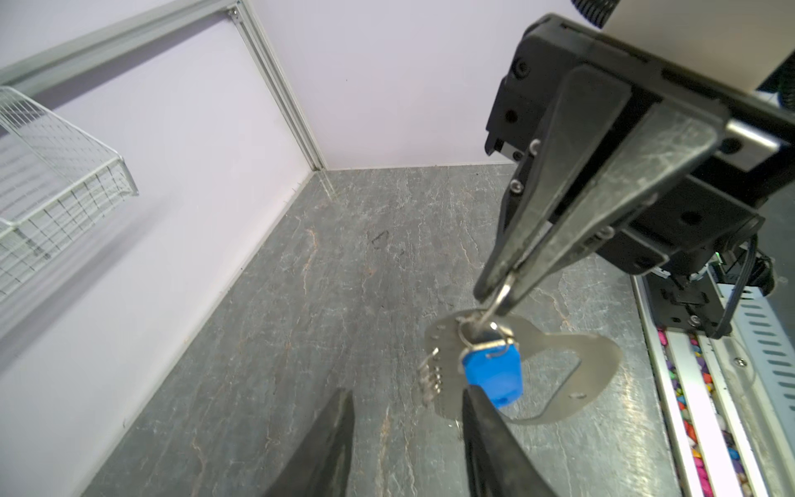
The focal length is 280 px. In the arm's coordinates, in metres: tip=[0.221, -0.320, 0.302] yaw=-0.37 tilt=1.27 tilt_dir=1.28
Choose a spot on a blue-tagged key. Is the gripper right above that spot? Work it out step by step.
Blue-tagged key: pixel (495, 374)
Going straight down, the gripper lands: below the image
Gap right in the image ~ 0.034 m
Gap up in the image ~ 0.012 m
Image right, in the arm's axes = (cos(yaw), sin(yaw)) = (cos(-0.37), sin(-0.37)) = (0.932, -0.362)
Image up, in the arm's axes = (-sin(yaw), cos(yaw)) = (0.362, 0.932)
Move = gap right * image right + gap up * image up = 0.034 * (0.932, -0.362) + 0.012 * (0.362, 0.932) = (0.036, -0.001) m
Target = tip + move = (0.221, -0.320) + (0.036, -0.001) = (0.257, -0.321) m
Distance to move = sqrt(0.036**2 + (-0.001)**2) = 0.036 m
Lined up (within 0.02 m)? 0.036 >= 0.02, so no
